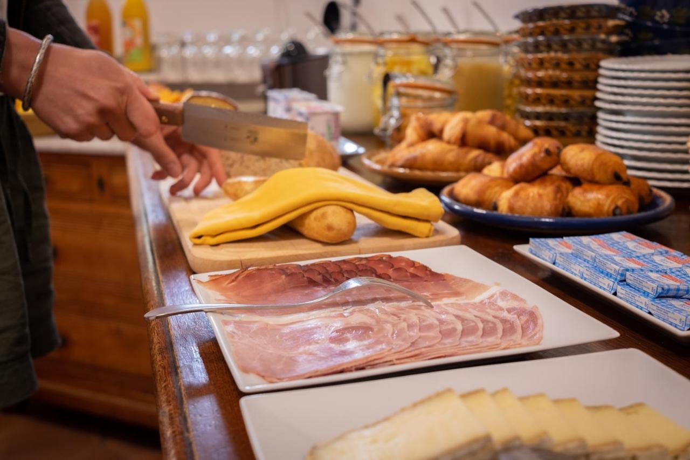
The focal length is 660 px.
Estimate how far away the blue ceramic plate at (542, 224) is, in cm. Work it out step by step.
Opposite edges: (443, 206), (673, 210)
Physical size ≈ 33.6 cm
Apparent size = √((673 − 443)² + (210 − 206)²) = 230 px
Distance = focal length × physical size ÷ apparent size = 660 × 33.6 ÷ 230 = 96.4 cm
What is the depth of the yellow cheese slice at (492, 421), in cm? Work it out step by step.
Opposite edges: (472, 391), (510, 442)
Physical size ≈ 4.1 cm
Apparent size = √((510 − 472)² + (442 − 391)²) = 64 px
Distance = focal length × physical size ÷ apparent size = 660 × 4.1 ÷ 64 = 42.3 cm
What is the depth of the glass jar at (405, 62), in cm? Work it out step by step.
Opposite edges: (380, 34), (376, 126)
Physical size ≈ 27.5 cm
Apparent size = √((380 − 376)² + (126 − 34)²) = 92 px
Distance = focal length × physical size ÷ apparent size = 660 × 27.5 ÷ 92 = 197.3 cm
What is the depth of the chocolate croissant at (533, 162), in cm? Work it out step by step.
Opposite edges: (507, 178), (560, 142)
Physical size ≈ 10.0 cm
Apparent size = √((560 − 507)² + (178 − 142)²) = 64 px
Distance = focal length × physical size ÷ apparent size = 660 × 10.0 ÷ 64 = 103.1 cm
